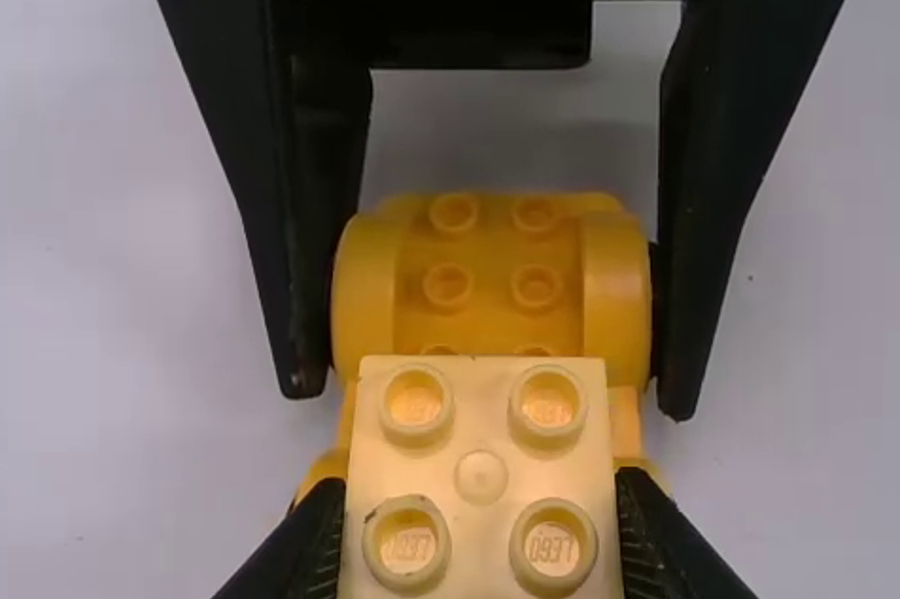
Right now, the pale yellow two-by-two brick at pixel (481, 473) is 1.3 centimetres from the gripper tips.
